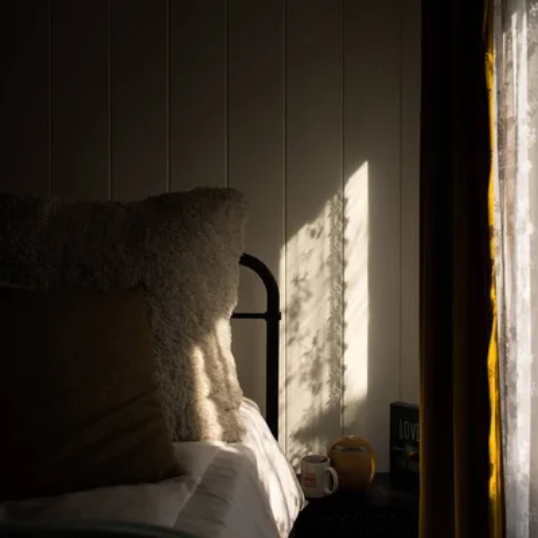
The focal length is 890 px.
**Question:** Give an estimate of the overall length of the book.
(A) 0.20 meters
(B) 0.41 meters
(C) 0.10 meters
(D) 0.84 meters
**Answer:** (A) 0.20 meters

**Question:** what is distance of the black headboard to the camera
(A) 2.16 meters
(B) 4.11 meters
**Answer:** (A) 2.16 meters

